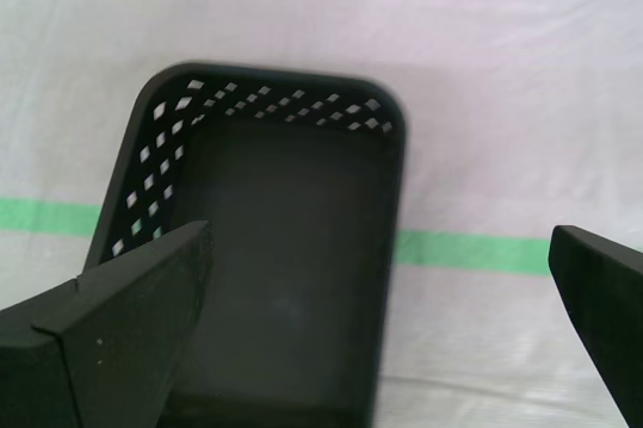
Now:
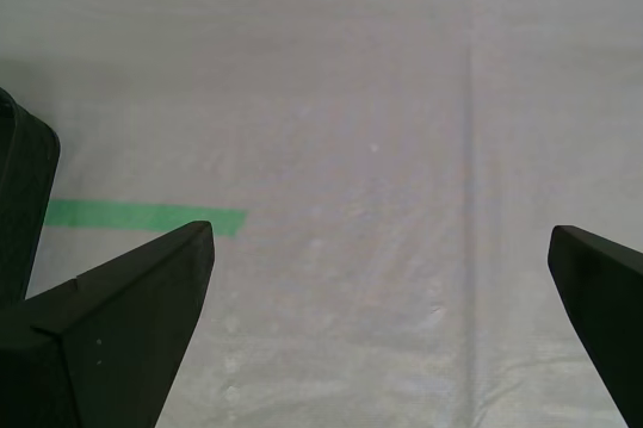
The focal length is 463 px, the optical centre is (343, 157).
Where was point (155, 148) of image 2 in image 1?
[510, 167]
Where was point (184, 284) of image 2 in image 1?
on the gripper
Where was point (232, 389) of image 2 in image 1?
out of view
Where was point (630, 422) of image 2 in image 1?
on the gripper
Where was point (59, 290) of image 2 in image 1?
on the gripper
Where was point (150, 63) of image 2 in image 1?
[488, 66]
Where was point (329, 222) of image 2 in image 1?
out of view
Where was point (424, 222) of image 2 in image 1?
out of view
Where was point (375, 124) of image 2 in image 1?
out of view
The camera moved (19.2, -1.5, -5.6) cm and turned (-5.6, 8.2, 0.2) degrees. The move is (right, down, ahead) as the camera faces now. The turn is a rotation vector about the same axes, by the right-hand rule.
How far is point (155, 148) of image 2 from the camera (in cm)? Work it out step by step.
Match in image 1: (510, 167)
Lens distortion: small
Without the rotation = (510, 167) rotated by (5.6, -8.2, -0.2) degrees = (439, 122)
Shift in x = 439 - 155 = 284 px
Pixels from centre = 439 - 343 = 96 px
Depth = (focal length * move right - pixels from centre * move ahead) / shift = (463 * 19.2 - 96 * (-5.6)) / 284 = (8889.6 - (-537.6)) / 284 = 9427.2 / 284 = 33.2 cm
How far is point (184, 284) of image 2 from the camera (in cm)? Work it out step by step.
Match in image 1: it moves with the camera, so can't triangulate
Depth: about 9.0 cm
